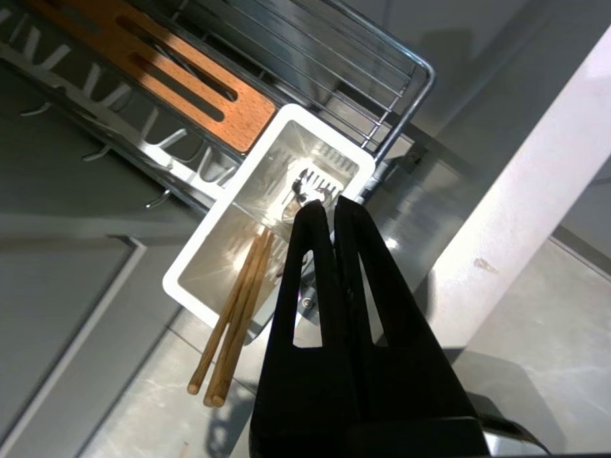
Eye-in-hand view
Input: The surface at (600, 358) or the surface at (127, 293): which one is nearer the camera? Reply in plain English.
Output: It looks like the surface at (127, 293) is nearer.
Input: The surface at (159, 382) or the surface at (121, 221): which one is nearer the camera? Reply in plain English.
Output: It looks like the surface at (121, 221) is nearer.
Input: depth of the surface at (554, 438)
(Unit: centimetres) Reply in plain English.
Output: Around 84 cm.
